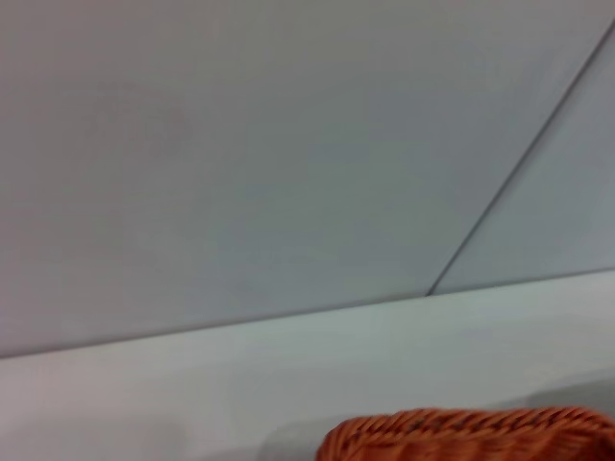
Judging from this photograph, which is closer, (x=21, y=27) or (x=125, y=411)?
(x=21, y=27)

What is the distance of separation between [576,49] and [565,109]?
0.048 meters

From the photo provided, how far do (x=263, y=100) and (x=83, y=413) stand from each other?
0.237 m

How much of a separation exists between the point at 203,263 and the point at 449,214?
0.610 feet

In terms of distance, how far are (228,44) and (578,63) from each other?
22.1 cm

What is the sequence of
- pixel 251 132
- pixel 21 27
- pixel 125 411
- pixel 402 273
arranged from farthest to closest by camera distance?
pixel 402 273
pixel 125 411
pixel 251 132
pixel 21 27

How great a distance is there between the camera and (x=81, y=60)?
0.849ft

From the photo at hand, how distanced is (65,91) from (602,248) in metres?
0.504

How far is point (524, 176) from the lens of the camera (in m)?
0.431

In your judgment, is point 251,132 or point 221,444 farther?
point 221,444

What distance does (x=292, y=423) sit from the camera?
414 millimetres

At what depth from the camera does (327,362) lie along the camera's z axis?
45.3 centimetres

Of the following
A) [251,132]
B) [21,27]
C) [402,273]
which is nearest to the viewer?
[21,27]

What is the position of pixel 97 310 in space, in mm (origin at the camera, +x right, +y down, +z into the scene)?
(-136, 52, 393)

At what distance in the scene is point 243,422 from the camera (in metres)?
0.406

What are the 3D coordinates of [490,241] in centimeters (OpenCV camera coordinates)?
(15.7, 0.7, 48.8)

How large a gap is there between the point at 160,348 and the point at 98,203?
14.7cm

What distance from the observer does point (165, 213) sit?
0.344 metres

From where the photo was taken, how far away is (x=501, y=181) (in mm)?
429

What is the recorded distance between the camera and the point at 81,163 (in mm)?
299

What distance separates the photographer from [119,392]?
1.310ft

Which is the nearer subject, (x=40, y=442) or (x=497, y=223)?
(x=40, y=442)

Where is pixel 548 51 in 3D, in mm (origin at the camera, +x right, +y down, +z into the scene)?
(144, -106, 344)
